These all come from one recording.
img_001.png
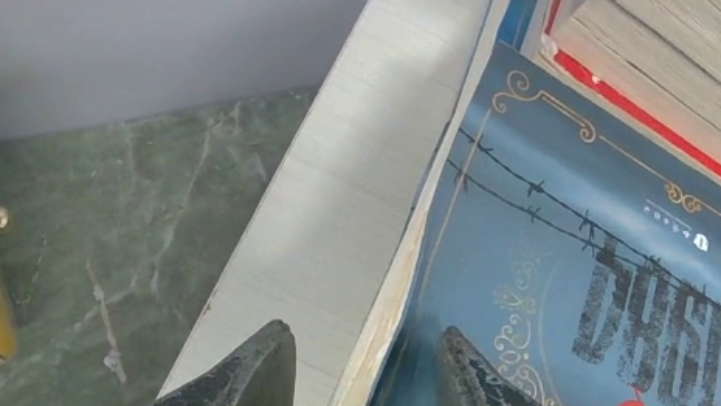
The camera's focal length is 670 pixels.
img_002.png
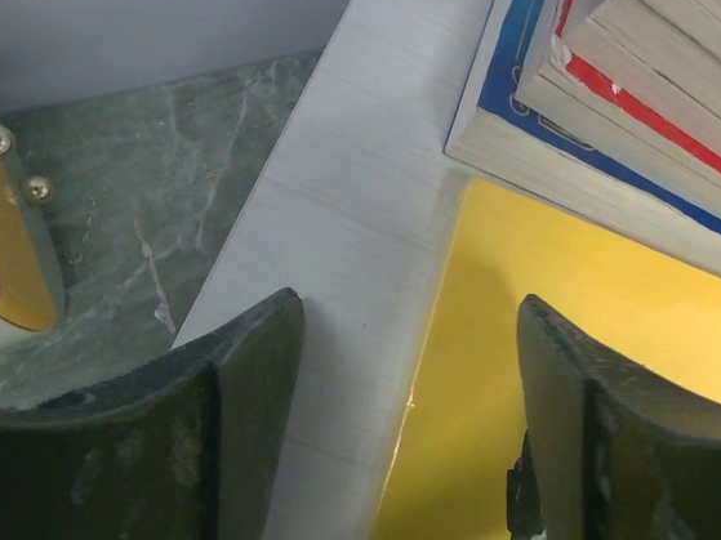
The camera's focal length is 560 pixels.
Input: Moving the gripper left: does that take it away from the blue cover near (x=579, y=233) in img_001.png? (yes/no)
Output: yes
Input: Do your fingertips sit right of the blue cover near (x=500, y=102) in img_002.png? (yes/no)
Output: no
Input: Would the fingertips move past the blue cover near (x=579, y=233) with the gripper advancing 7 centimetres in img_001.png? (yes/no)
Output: yes
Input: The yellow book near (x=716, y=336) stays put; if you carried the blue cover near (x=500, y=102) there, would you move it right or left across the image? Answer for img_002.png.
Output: right
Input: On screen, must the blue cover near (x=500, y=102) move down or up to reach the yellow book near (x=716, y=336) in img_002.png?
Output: down
